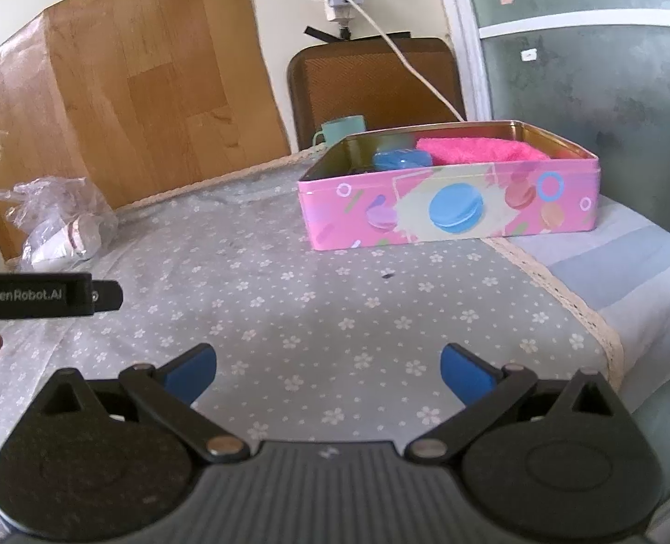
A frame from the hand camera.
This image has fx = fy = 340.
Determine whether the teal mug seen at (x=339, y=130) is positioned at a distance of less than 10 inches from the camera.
no
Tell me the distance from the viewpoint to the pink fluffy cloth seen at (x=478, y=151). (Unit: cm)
about 41.2 centimetres
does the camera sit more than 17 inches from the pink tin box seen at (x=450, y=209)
no
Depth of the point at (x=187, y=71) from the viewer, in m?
about 0.494 metres
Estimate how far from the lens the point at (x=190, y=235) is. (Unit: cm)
about 46.2 centimetres
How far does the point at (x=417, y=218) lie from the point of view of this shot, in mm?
about 286 millimetres
